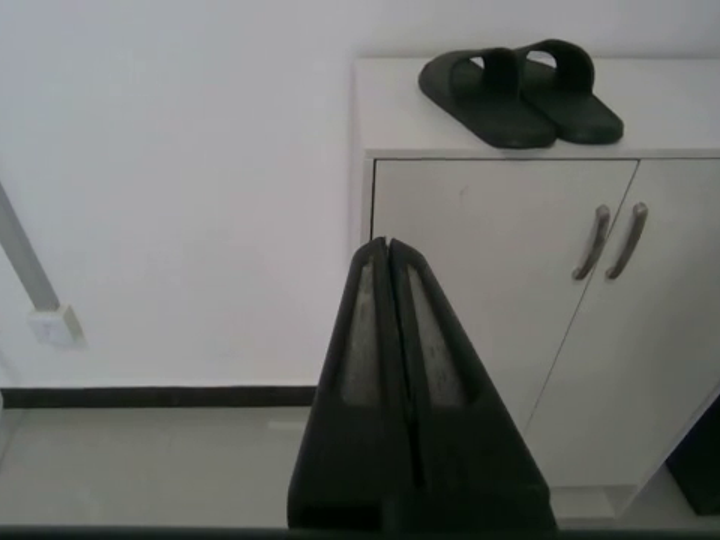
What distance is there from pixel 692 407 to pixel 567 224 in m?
0.46

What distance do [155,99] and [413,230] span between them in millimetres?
470

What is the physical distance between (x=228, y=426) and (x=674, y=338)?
2.987ft

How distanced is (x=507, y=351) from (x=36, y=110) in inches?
30.59

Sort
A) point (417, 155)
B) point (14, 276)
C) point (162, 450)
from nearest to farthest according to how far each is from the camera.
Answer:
point (417, 155)
point (14, 276)
point (162, 450)

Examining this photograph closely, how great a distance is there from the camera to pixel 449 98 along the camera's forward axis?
53.2 centimetres

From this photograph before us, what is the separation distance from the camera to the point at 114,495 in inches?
39.74

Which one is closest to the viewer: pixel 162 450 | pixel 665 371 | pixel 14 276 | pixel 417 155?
pixel 417 155

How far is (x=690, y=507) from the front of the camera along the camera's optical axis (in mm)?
1062

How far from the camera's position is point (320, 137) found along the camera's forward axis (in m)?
0.78

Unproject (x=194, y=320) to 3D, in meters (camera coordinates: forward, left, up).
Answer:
(1.004, 0.346, -0.105)

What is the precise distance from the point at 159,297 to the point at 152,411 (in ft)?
1.16

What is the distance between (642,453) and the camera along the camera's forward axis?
863 millimetres

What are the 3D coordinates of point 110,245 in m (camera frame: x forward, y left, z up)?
(0.879, 0.457, 0.045)

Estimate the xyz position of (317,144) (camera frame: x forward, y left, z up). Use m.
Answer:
(0.786, 0.070, 0.200)

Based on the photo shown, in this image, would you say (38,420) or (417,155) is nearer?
(417,155)

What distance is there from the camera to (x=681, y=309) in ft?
2.09

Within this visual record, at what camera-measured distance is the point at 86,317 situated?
984 mm

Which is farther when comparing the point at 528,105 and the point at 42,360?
the point at 42,360

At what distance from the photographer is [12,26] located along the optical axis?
0.66m

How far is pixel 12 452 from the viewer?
1.06 m

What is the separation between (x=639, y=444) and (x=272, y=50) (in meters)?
0.88

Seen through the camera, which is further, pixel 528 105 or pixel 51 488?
pixel 51 488
